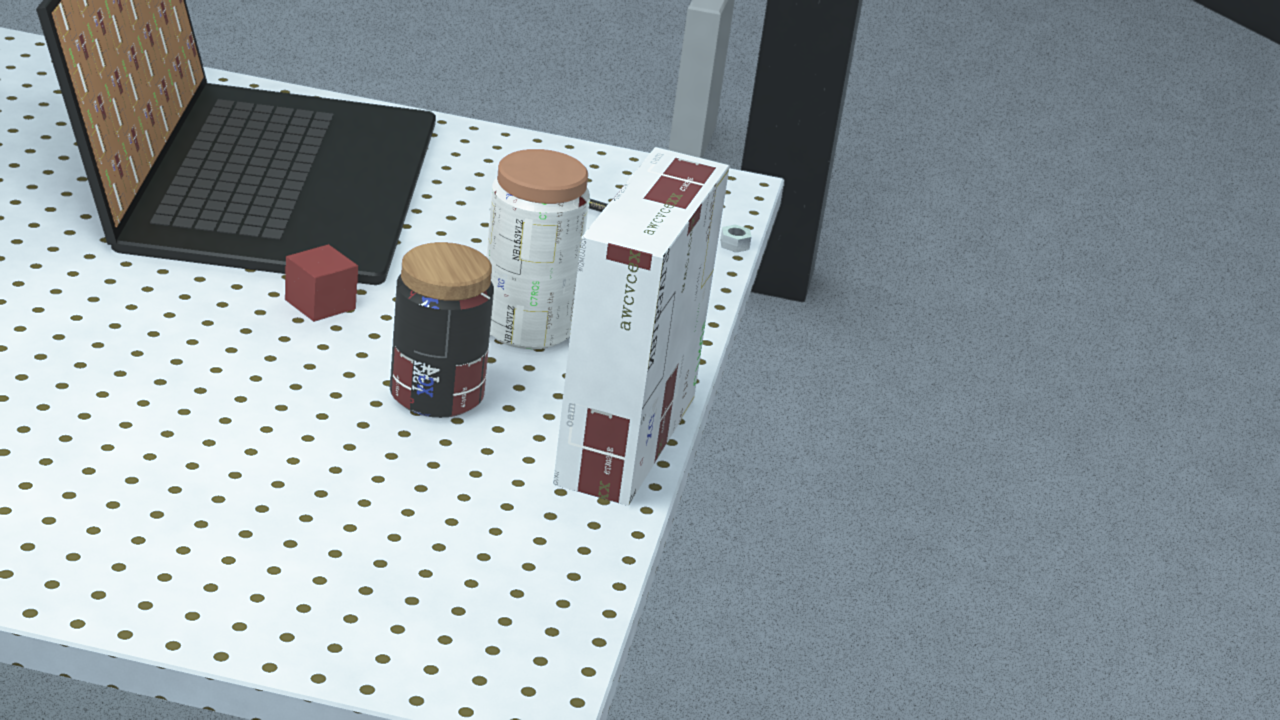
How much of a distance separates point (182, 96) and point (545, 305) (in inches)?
19.51

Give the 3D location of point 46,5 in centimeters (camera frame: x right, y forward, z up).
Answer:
(-46.6, 165.1, 27.8)

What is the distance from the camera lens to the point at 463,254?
157.7cm

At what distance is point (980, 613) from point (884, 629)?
0.133 metres

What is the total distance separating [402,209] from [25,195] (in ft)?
1.068

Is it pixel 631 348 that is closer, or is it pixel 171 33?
pixel 631 348

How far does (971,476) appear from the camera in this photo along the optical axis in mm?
2824

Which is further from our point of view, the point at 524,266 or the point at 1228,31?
the point at 1228,31

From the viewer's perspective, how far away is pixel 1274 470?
9.611 feet

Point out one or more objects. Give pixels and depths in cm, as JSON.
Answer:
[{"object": "laptop", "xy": [224, 149], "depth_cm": 191.9}]

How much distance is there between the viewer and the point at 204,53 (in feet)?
12.221

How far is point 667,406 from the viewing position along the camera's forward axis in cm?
156.9

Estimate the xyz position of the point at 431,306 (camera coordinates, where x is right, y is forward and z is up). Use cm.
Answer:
(-15.3, 154.3, 3.9)

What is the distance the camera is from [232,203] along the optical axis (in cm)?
183.0

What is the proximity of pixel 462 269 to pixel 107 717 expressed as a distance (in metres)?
0.907

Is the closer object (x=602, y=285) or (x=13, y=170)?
(x=602, y=285)

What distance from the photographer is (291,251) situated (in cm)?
177.1

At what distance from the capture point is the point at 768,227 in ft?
6.405
